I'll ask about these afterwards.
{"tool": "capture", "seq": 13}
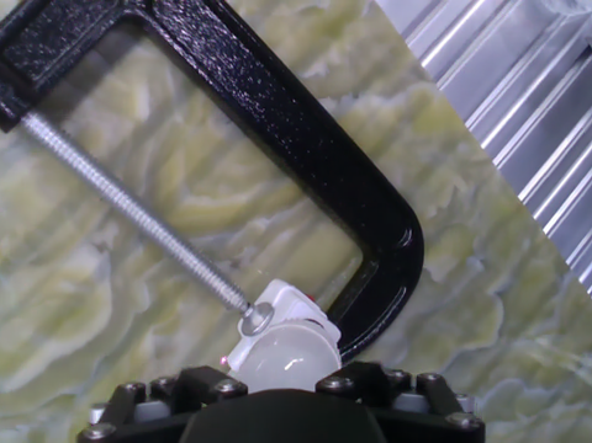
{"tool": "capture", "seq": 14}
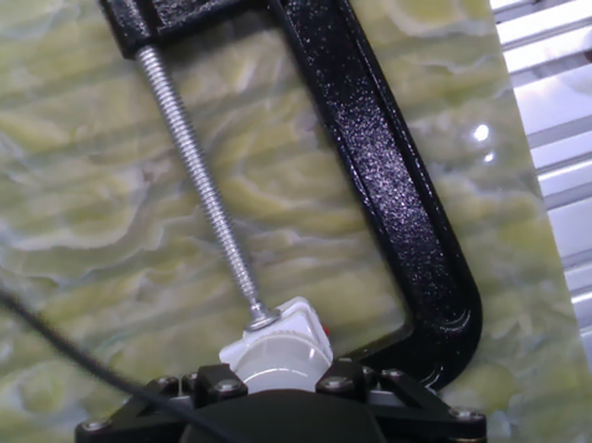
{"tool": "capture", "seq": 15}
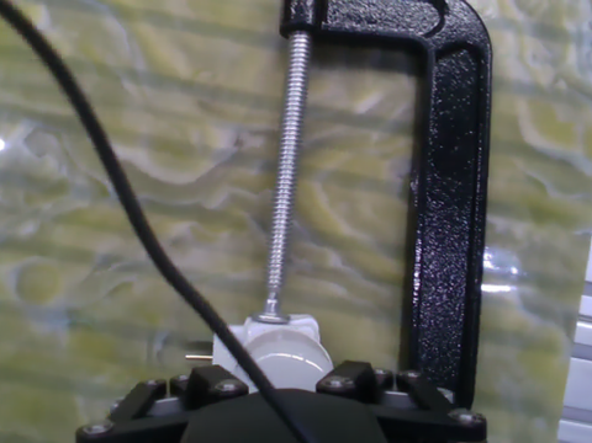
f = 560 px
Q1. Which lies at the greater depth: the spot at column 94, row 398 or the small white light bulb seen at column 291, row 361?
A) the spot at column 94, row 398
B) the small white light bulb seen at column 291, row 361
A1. A) the spot at column 94, row 398

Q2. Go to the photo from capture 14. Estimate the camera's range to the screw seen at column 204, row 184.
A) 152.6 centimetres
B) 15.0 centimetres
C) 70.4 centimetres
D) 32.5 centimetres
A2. D) 32.5 centimetres

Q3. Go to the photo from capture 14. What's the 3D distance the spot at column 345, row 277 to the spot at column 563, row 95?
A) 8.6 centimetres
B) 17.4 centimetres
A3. B) 17.4 centimetres

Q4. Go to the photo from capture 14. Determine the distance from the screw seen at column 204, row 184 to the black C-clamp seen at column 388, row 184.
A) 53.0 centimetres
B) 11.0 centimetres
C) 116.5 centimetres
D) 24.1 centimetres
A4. B) 11.0 centimetres

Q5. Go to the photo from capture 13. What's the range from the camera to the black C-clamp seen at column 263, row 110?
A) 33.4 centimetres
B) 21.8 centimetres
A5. A) 33.4 centimetres

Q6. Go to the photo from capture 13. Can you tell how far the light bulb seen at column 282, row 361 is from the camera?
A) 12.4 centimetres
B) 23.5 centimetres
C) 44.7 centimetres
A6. B) 23.5 centimetres

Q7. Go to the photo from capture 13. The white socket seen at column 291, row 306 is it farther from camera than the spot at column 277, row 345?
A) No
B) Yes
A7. B) Yes

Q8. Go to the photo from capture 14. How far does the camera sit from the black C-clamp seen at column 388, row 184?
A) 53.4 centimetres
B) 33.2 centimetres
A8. B) 33.2 centimetres

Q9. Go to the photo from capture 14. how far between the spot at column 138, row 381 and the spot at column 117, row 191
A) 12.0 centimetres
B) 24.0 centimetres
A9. A) 12.0 centimetres

